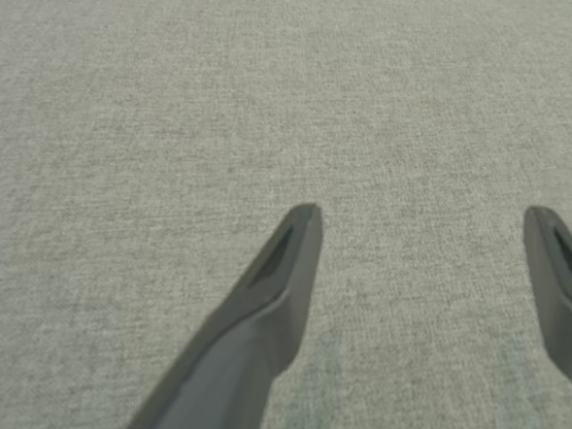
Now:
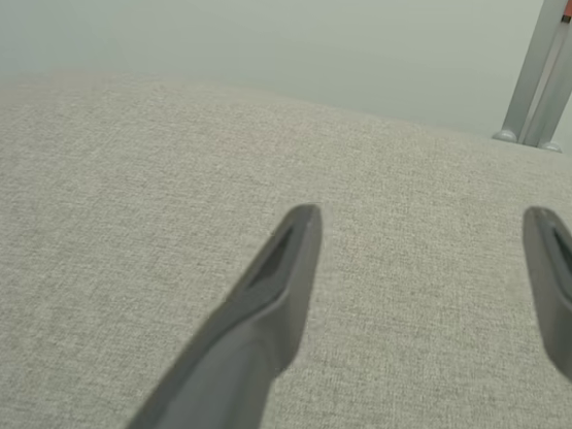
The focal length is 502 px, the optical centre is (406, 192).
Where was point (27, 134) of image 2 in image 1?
out of view
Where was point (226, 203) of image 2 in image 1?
out of view
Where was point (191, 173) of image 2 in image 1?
out of view
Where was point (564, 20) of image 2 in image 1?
out of view
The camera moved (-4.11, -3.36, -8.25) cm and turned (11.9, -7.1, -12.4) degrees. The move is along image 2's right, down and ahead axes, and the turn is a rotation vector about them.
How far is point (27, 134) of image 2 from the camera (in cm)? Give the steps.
In image 1: out of view, so can't triangulate
Depth ≈ 31.3 cm
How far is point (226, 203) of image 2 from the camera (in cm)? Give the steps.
In image 1: out of view, so can't triangulate
Depth ≈ 28.3 cm
